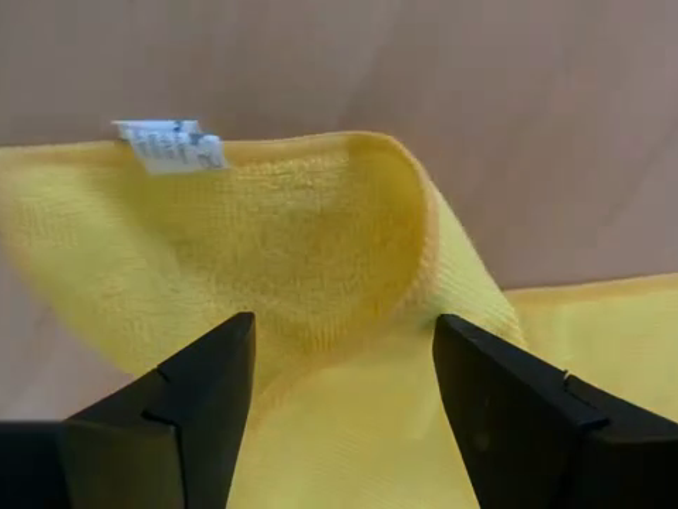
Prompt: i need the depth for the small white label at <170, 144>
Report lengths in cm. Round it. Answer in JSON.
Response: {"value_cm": 11}

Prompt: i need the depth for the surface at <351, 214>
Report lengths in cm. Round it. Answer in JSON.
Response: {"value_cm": 13}

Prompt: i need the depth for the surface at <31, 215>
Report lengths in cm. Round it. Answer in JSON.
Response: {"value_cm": 11}

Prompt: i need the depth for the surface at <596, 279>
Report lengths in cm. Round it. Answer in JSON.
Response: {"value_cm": 16}

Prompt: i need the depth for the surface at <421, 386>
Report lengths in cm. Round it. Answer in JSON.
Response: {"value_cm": 14}

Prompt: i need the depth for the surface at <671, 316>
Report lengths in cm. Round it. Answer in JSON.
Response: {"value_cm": 17}

